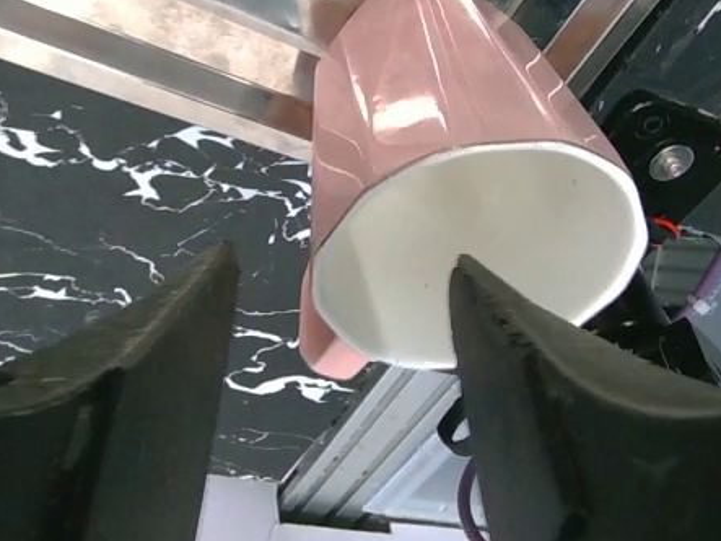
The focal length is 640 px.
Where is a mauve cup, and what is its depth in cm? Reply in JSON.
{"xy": [454, 147], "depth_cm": 13.5}
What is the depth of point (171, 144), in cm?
26.4
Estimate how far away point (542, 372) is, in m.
0.079
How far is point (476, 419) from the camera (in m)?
0.117
